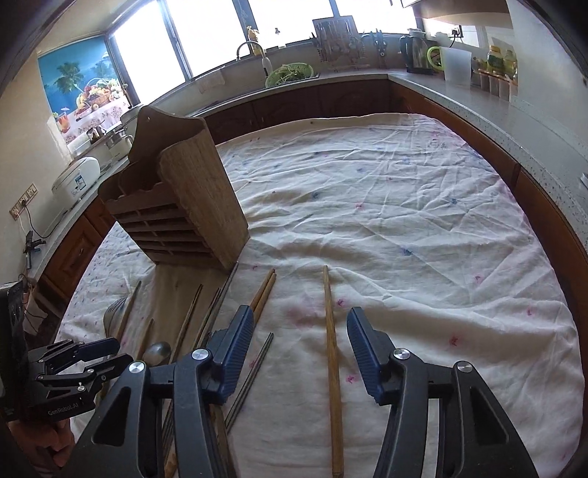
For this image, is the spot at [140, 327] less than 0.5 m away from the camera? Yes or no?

yes

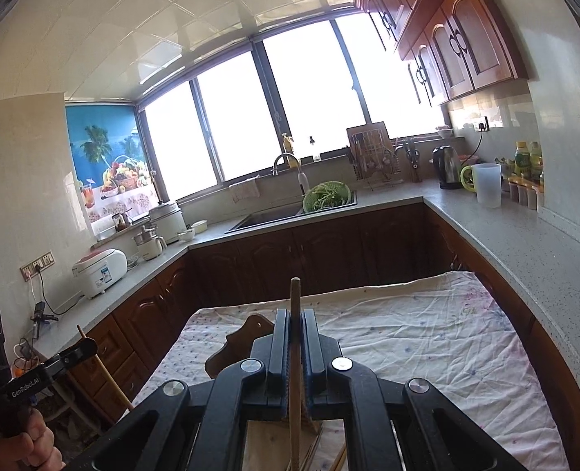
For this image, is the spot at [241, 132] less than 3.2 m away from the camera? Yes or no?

yes

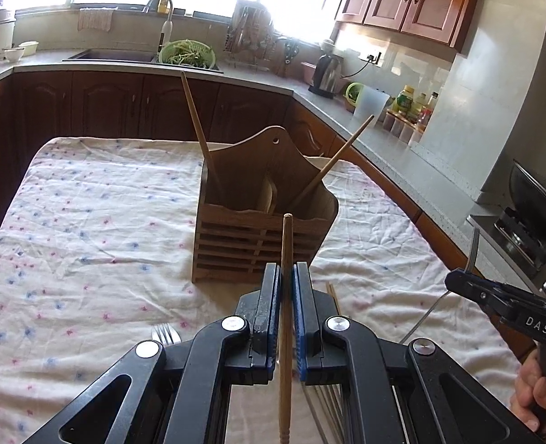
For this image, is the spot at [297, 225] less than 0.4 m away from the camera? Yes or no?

yes

